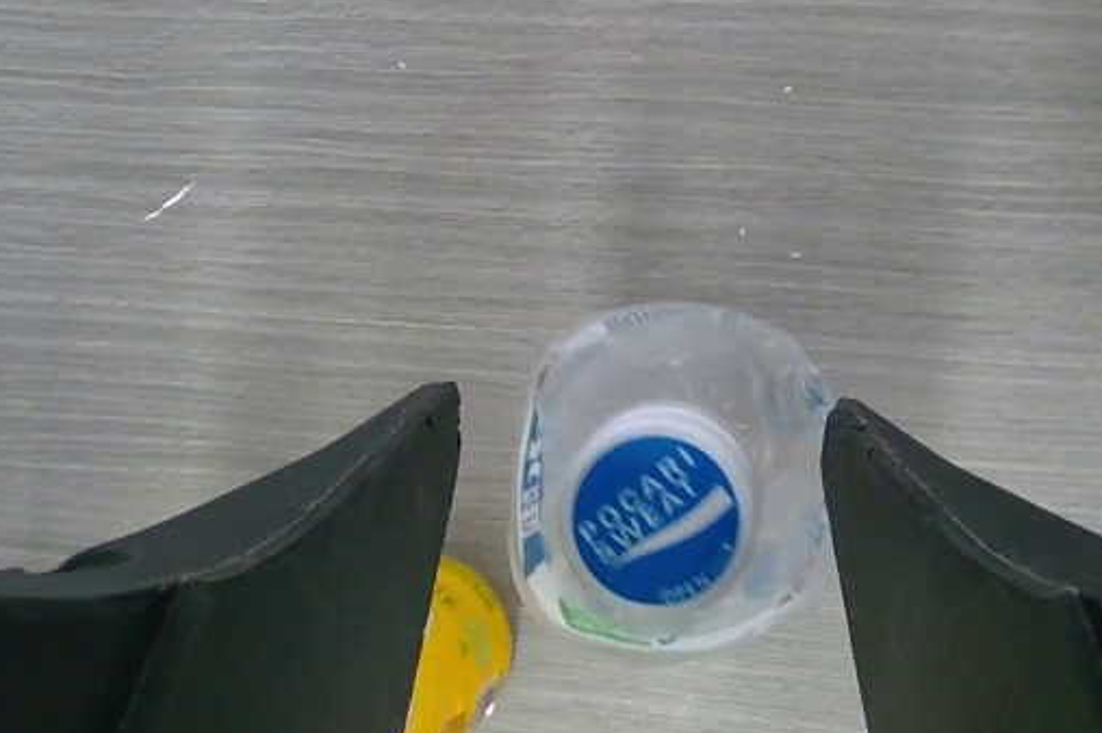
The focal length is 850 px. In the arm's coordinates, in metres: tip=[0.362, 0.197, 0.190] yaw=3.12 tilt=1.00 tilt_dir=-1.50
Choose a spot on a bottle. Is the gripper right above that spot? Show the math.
Bottle: at (671, 517)
Going straight down, the gripper lands at: (635, 413)
Offset right in the picture ≈ 0.009 m
Offset up in the picture ≈ -0.015 m
Picture right, in the arm's axes = (cos(yaw), sin(yaw)) = (cos(3.12), sin(3.12)) = (-1.000, 0.022)
Picture up, in the arm's axes = (-sin(yaw), cos(yaw)) = (-0.022, -1.000)
Move = offset right × picture right + offset up × picture up = 0.009 × (-1.000, 0.022) + (-0.015) × (-0.022, -1.000) = (-0.009, 0.015) m
New position = tip + move = (0.362, 0.197) + (-0.009, 0.015) = (0.353, 0.212) m
Length of the move = √((-0.009)² + 0.015²) = 0.017 m
Lined up (within 0.02 m)? 0.017 < 0.02, so yes
